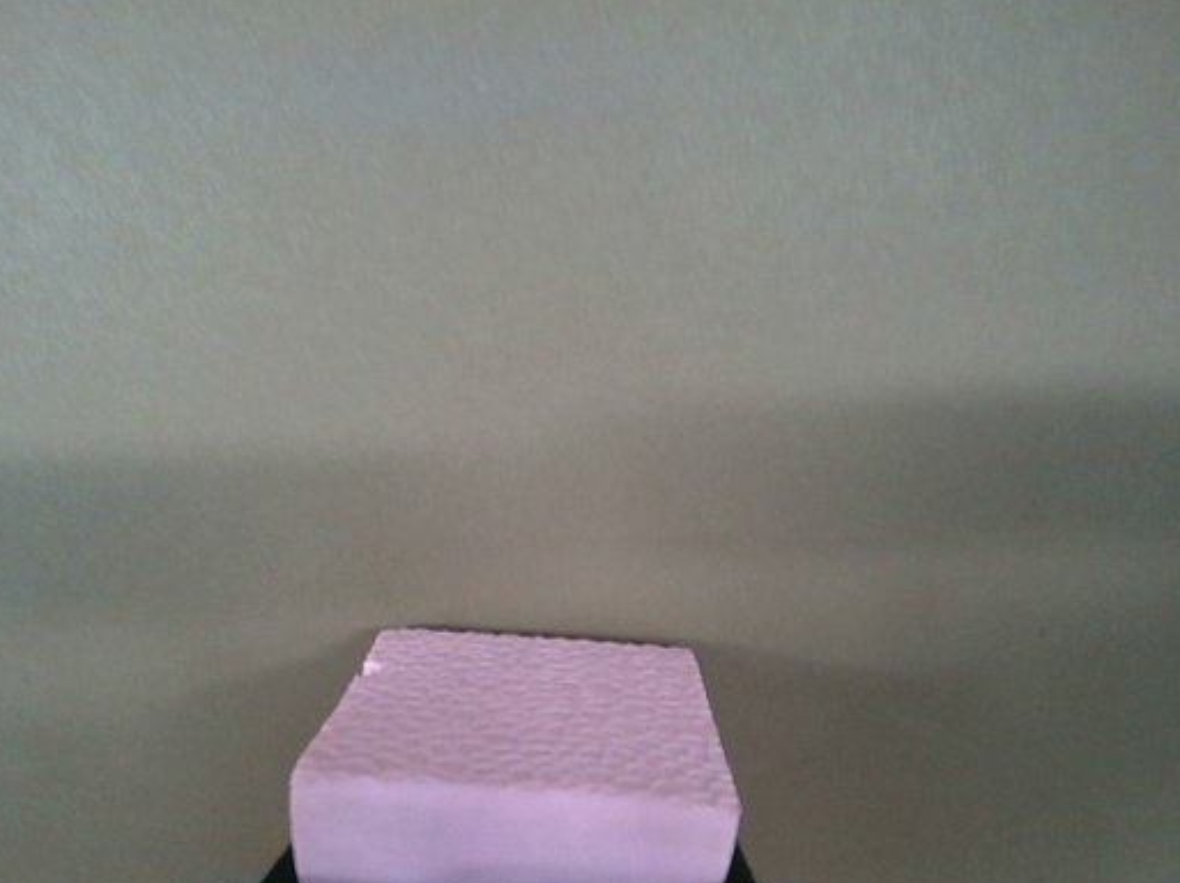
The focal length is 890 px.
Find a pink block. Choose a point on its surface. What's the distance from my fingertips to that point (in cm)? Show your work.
Where the fingertips would meet: at (524, 857), depth ≈ 16.4 cm
Pink block: at (514, 803), depth ≈ 11.9 cm
Ahead = object depth - fingertip depth = 11.9 - 16.4 = -4.5 cm
Right of the fingertips ≈ 0.2 cm
Down from the fingertips ≈ -2.4 cm
Straight-line distance = √(ahead² + right² + down²) = √((-4.5)² + 0.2² + (-2.4)²) = 5.1 cm
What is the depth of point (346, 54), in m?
0.150
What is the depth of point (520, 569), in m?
0.172
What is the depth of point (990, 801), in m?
0.186
